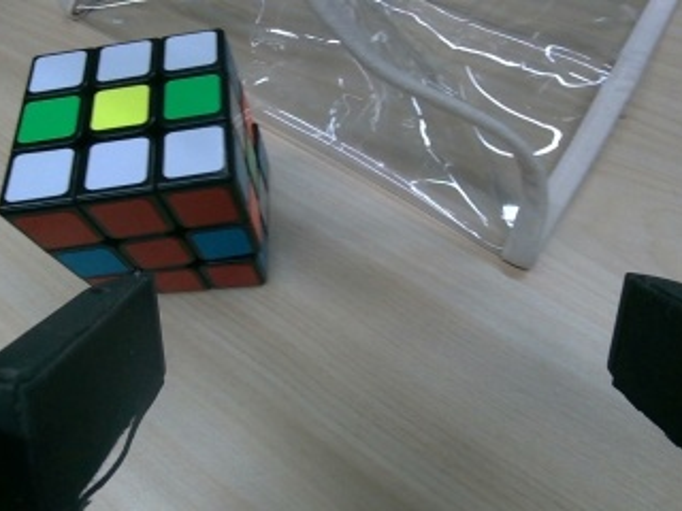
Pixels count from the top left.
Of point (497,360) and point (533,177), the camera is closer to point (497,360).
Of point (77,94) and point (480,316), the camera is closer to point (77,94).
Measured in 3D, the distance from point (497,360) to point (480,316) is 15 mm.
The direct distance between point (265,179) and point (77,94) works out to 64 mm.
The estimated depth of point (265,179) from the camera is 167 mm.
